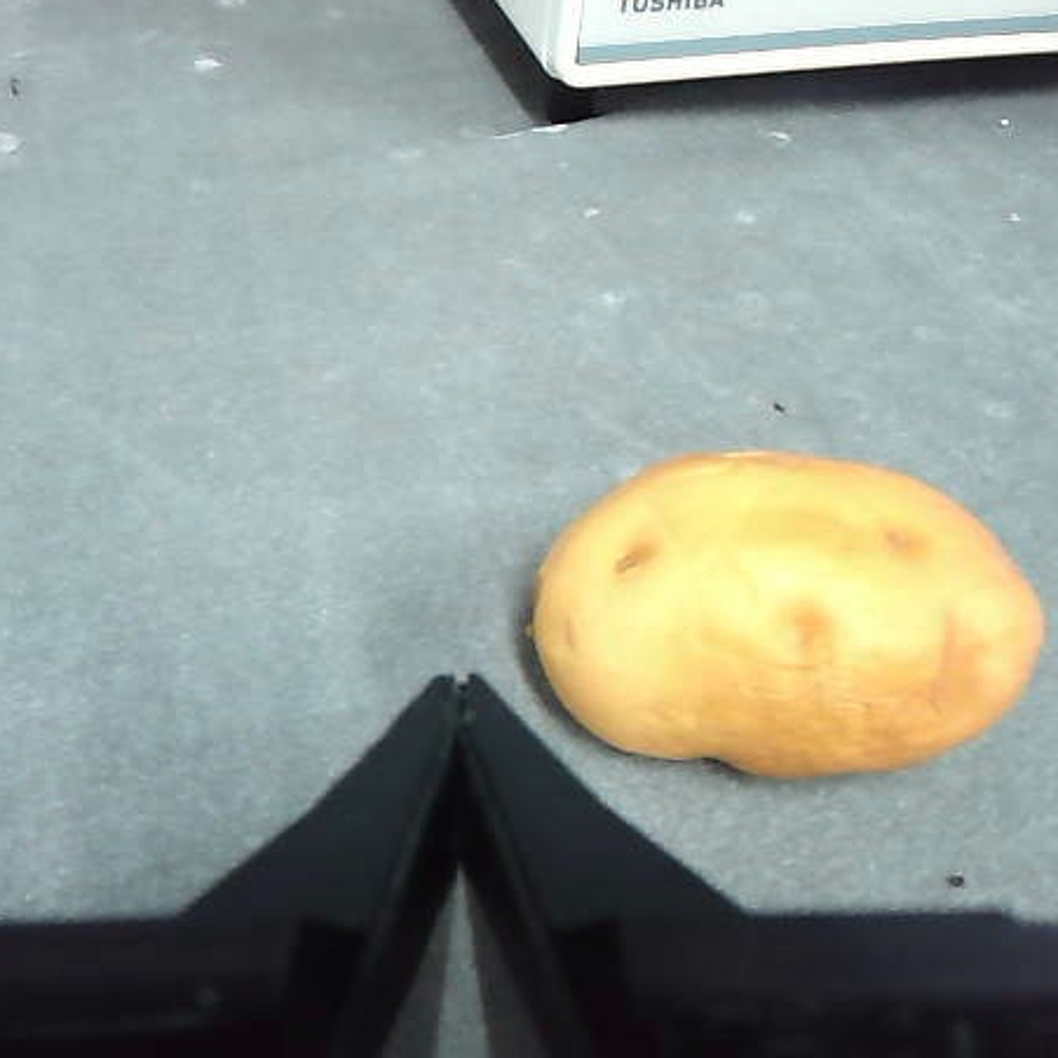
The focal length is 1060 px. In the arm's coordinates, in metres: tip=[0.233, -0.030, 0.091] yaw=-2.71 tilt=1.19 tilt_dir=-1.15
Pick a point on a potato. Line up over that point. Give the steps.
Potato: pixel (787, 613)
Going straight down, the gripper lands at: (442, 1052)
Offset right in the image ≈ 0.059 m
Offset up in the image ≈ 0.054 m
Image right, in the arm's axes = (cos(yaw), sin(yaw)) = (cos(-2.71), sin(-2.71)) = (-0.908, -0.418)
Image up, in the arm's axes = (-sin(yaw), cos(yaw)) = (0.418, -0.908)
Move = offset right * image right + offset up * image up = 0.059 * (-0.908, -0.418) + 0.054 * (0.418, -0.908) = (-0.031, -0.074) m
New position = tip + move = (0.233, -0.030) + (-0.031, -0.074) = (0.202, -0.104) m
Distance to move = sqrt((-0.031)^2 + (-0.074)^2) = 0.080 m
Lined up already (within 0.02 m)? 0.080 >= 0.02, so no
